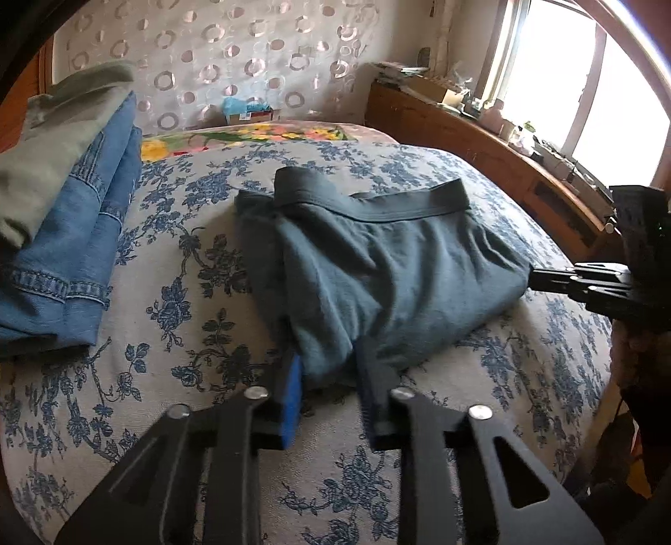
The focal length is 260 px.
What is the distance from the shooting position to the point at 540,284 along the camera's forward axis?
174 mm

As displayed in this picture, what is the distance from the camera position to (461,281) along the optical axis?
156 millimetres

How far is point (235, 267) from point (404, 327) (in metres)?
0.111

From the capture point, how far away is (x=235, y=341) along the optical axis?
0.428ft

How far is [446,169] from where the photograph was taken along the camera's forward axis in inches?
14.08

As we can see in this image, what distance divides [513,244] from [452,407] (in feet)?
0.764

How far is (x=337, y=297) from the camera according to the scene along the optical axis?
0.417ft

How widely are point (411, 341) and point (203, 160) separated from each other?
289 mm

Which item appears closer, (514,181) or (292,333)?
(292,333)

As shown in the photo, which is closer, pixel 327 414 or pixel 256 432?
pixel 256 432

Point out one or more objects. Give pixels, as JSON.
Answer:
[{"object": "waistband", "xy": [378, 201]}]

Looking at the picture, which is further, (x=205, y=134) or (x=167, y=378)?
(x=205, y=134)

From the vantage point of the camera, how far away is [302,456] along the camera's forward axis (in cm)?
9.9

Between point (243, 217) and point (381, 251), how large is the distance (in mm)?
94

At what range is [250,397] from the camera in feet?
0.245

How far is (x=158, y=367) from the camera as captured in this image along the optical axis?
110 mm

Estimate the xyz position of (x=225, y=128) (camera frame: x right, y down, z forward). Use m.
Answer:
(-0.475, -0.710, 0.974)

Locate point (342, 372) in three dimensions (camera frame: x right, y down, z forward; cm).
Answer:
(0.6, 4.0, 11.3)
